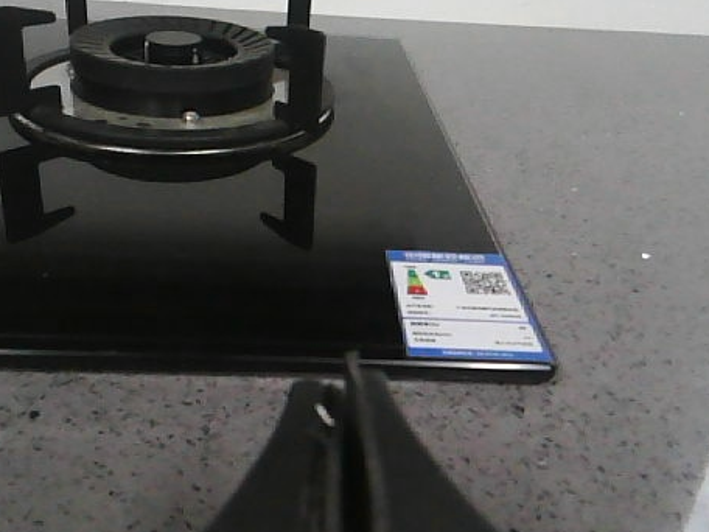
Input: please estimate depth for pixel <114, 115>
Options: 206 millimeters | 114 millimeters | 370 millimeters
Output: 370 millimeters
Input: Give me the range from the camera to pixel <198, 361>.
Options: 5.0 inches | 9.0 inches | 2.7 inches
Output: 9.0 inches
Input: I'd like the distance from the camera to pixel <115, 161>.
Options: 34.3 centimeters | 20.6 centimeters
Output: 34.3 centimeters
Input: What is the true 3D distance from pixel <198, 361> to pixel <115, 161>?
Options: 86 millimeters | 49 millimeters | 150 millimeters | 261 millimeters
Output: 150 millimeters
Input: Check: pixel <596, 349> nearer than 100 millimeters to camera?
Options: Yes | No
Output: No
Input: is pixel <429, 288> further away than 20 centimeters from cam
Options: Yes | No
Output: Yes
